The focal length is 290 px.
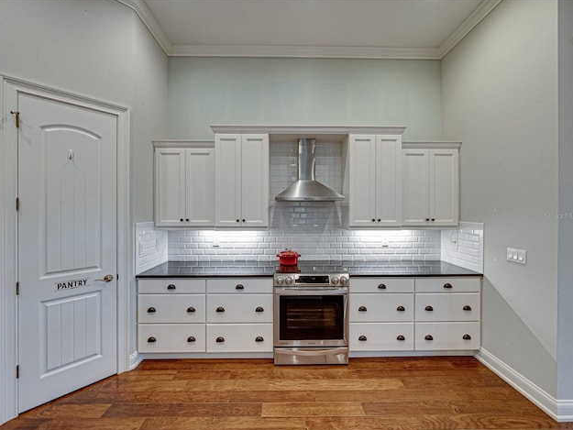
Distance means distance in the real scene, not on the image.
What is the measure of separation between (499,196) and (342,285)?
173 centimetres

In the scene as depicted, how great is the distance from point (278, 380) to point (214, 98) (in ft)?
10.9

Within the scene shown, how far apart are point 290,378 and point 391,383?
933 millimetres

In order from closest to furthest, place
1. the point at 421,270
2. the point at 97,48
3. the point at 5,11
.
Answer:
the point at 5,11 → the point at 97,48 → the point at 421,270

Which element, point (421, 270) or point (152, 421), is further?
point (421, 270)

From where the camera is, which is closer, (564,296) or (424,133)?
(564,296)

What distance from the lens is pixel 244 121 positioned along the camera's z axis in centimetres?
376

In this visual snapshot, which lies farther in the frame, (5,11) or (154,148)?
(154,148)

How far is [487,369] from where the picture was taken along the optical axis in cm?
293

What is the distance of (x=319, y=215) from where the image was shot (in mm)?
3799

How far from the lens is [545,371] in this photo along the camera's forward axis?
2.31 metres

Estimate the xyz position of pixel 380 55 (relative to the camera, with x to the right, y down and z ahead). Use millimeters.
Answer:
(1208, -2040, 3760)

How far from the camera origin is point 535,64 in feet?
7.87

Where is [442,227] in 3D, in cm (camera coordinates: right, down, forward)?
(184, 15, 347)

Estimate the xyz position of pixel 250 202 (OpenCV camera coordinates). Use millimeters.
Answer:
(-412, -146, 3379)

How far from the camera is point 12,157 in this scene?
86.6 inches

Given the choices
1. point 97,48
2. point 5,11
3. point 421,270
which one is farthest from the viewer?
point 421,270

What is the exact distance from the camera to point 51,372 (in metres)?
2.43

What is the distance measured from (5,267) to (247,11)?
3146mm

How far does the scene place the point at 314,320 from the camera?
306 cm

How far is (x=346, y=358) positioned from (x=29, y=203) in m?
3.14

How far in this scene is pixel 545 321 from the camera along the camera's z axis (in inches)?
90.8

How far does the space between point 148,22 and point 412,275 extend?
12.8ft
